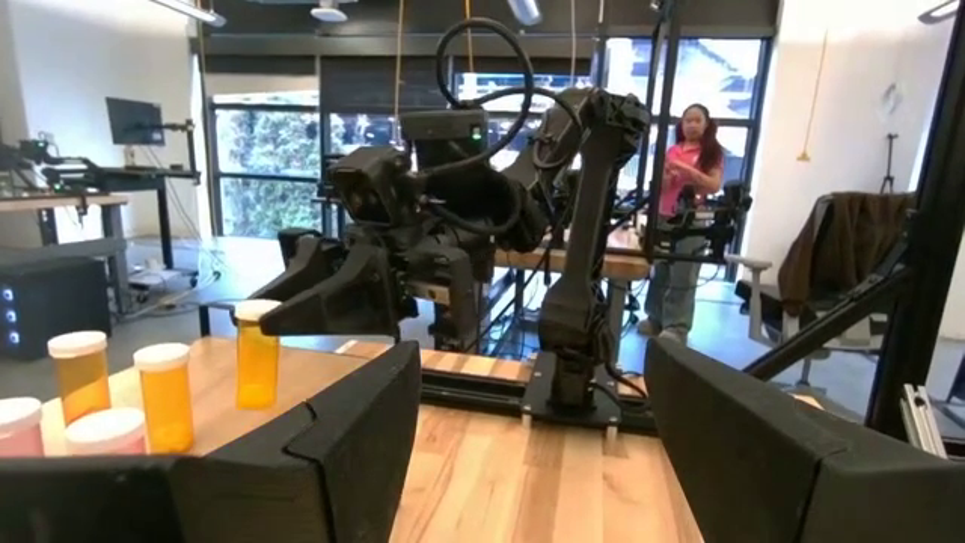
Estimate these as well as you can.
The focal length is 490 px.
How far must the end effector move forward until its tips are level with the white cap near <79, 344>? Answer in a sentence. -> Measured along the approach axis, the fingertips are short of the white cap near <79, 344> by 15.7 cm.
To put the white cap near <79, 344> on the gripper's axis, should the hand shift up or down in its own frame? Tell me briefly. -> Move the gripper down.
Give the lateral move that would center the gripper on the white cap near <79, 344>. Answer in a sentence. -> Laterally, the white cap near <79, 344> lies away from the gripper tips by 25.2 cm to the left.
